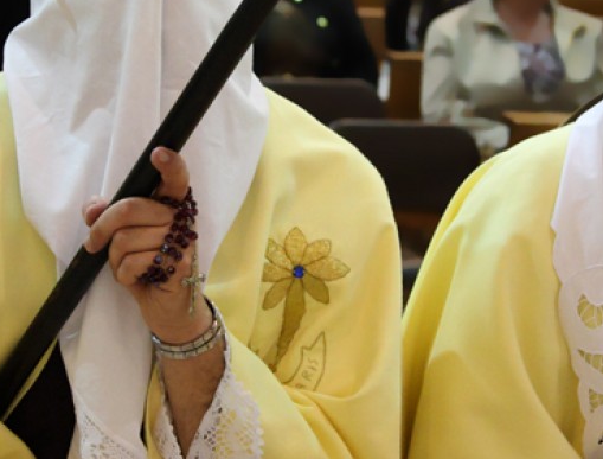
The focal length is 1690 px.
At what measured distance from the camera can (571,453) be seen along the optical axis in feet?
7.27

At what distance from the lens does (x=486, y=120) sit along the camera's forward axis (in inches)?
204

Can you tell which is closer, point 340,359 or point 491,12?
point 340,359

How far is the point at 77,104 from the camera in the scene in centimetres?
209

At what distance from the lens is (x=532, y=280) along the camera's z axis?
2.26 metres

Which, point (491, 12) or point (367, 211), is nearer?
point (367, 211)

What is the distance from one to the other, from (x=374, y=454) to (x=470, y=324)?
23cm

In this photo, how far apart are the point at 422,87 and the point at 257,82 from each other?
11.0 ft

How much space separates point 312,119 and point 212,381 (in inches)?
17.9

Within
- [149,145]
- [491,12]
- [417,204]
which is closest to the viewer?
[149,145]

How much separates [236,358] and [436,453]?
1.08ft

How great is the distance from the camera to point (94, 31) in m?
2.06

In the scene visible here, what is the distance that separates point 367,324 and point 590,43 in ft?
11.4

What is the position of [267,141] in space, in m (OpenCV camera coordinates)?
(-0.04, -0.12, 2.24)

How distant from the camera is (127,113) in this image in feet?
6.60

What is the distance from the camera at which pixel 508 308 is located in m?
2.23

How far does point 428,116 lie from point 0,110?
10.8 feet

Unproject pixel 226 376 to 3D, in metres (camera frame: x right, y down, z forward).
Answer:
(-0.09, 0.18, 2.04)

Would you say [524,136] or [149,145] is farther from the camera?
[524,136]

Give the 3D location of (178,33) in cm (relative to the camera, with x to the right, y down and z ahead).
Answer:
(-15, -23, 205)

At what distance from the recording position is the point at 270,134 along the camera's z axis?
2.25 meters

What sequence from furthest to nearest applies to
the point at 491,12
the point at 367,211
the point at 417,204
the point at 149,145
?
the point at 491,12
the point at 417,204
the point at 367,211
the point at 149,145

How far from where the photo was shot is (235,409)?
6.69 feet
